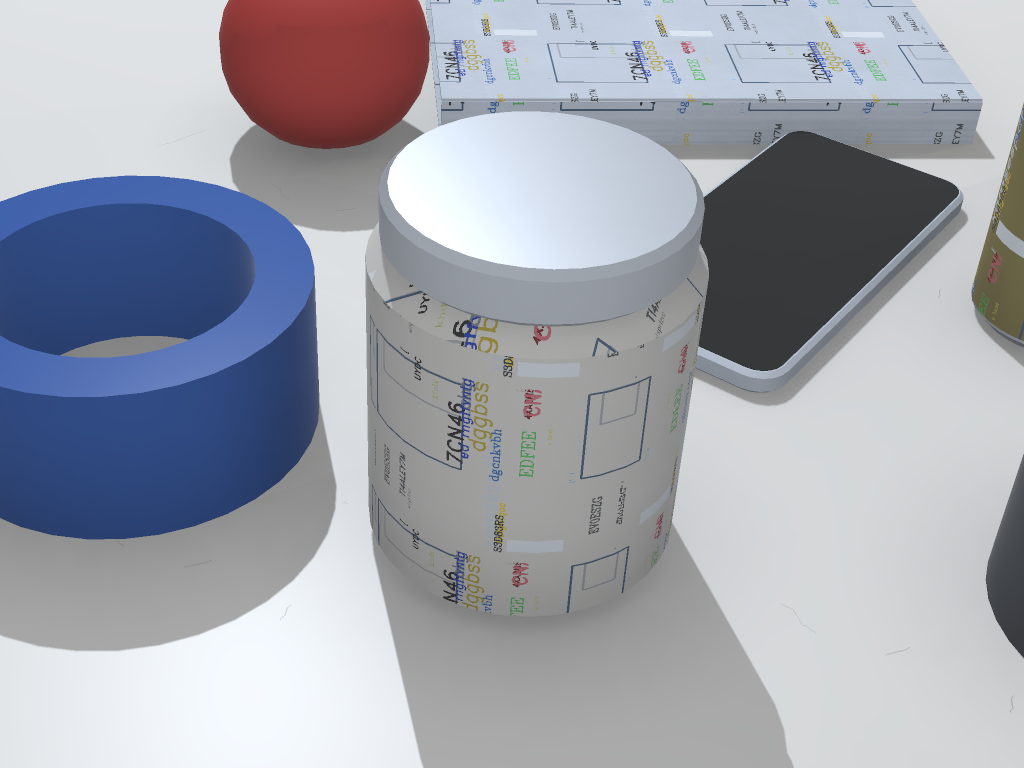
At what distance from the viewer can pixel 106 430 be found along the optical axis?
1.244ft

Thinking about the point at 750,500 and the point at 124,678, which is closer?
the point at 124,678

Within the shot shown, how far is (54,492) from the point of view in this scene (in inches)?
15.44

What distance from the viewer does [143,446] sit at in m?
0.385

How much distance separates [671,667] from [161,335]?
198 millimetres

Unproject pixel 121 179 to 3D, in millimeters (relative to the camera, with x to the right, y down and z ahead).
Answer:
(-117, -61, 455)

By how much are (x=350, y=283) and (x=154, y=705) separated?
184 mm

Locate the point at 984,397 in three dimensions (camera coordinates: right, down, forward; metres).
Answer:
(0.146, 0.004, 0.469)

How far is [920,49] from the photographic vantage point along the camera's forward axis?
62.3cm

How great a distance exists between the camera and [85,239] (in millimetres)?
448

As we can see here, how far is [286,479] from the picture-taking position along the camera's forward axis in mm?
424

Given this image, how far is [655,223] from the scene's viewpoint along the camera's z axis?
338 mm

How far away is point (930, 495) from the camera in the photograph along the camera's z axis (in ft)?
1.416

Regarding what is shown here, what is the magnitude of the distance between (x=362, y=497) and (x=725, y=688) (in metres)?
0.114

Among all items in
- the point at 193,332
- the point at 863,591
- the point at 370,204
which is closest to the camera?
the point at 863,591

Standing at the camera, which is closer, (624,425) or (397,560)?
(624,425)

